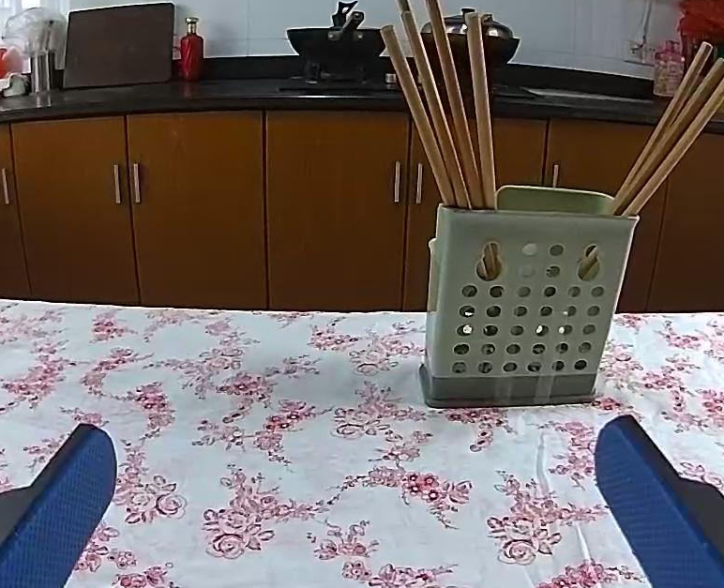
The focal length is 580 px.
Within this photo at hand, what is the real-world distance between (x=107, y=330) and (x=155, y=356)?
69mm

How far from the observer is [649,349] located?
0.467 metres

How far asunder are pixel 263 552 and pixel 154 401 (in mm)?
157

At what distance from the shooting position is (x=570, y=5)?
1808 mm

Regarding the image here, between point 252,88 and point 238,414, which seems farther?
point 252,88

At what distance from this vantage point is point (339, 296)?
1.600 meters

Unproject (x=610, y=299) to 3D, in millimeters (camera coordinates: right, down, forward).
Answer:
(166, 5, 362)

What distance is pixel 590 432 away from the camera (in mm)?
359

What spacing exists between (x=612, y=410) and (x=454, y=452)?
5.11 inches

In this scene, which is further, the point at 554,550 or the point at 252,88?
the point at 252,88

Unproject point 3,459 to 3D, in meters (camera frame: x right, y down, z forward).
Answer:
(-0.219, 0.105, 0.296)

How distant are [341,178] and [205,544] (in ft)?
4.182

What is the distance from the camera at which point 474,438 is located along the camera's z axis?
357 mm

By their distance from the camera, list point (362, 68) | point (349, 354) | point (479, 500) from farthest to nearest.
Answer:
point (362, 68) > point (349, 354) > point (479, 500)

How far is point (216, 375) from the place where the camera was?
1.348ft

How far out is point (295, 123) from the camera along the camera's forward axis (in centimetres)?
140.5

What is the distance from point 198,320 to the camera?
1.585 feet

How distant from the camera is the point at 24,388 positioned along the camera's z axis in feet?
1.211

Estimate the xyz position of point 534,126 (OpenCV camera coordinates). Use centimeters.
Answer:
(45.5, -43.8, 143.4)

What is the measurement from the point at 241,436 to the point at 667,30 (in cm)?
223.1

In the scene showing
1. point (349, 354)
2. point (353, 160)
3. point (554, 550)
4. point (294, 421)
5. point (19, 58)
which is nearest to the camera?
point (554, 550)

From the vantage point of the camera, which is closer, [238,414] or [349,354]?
[238,414]

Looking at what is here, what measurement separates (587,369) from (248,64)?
1762mm
